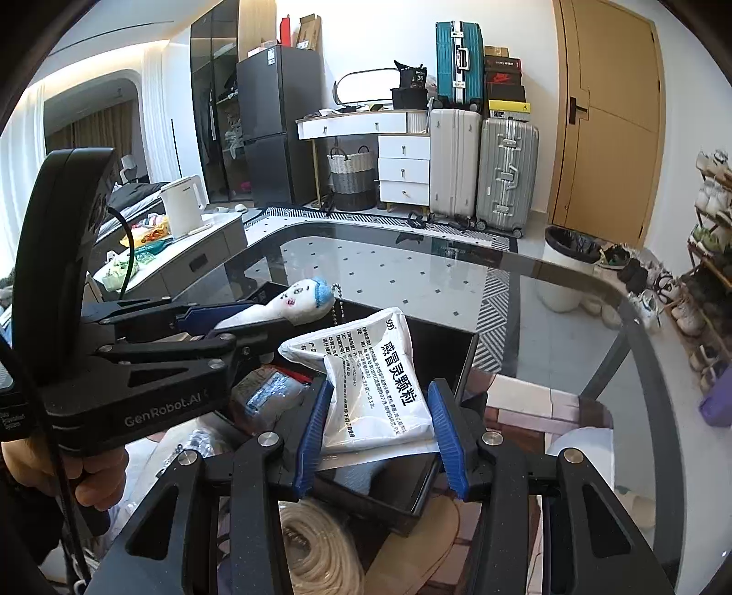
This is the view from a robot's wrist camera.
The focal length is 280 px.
closer: the spot at (585, 199) or the spot at (337, 549) - the spot at (337, 549)
deeper of the spot at (310, 119) and the spot at (344, 396) - the spot at (310, 119)
the spot at (241, 430) depth (from camera) - 11.8 cm
the spot at (551, 221) camera distance - 182.0 cm
camera range to the spot at (562, 443) - 17.4 cm
